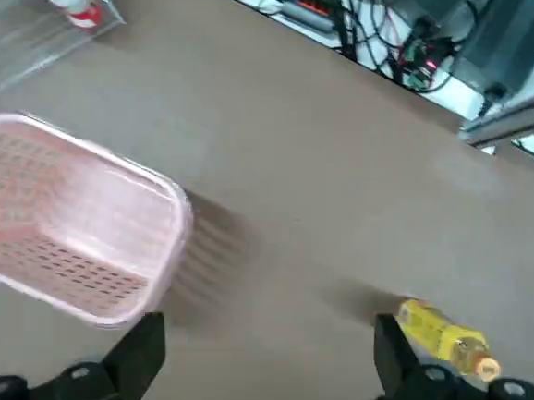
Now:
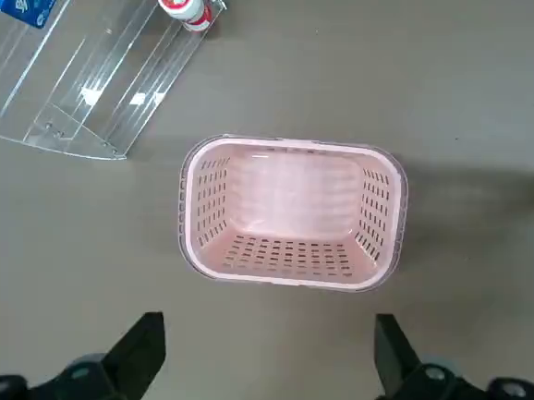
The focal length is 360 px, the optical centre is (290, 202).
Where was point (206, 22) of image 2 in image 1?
[90, 22]
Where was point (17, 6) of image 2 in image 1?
out of view
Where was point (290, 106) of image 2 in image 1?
[149, 131]
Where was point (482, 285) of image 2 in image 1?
[280, 384]
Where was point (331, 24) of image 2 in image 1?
[215, 74]
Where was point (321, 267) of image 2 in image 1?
[86, 292]
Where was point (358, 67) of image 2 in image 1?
[226, 120]
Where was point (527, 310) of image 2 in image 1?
out of view
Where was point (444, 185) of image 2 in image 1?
[272, 262]
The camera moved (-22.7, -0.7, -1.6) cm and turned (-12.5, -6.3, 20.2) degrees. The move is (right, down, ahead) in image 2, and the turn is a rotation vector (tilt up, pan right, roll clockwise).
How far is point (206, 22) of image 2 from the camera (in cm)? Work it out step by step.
Match in image 1: (90, 22)
Lens distortion: small
With the camera's turn undone = (90, 22) rotated by (12.5, 6.3, -20.2) degrees = (54, 12)
Disparity in x = 54 - 206 = -152 px
Pixels from centre = 54 - 290 = -236 px
Depth = (focal length * move right - pixels from centre * move ahead) / disparity = (360 * (-22.7) - (-236) * (-1.6)) / (-152) = (-8172 - 377.6) / (-152) = -8549.6 / (-152) = 56.2 cm
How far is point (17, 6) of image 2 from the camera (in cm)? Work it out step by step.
Match in image 1: out of view, so can't triangulate
Depth by eye: about 37.3 cm
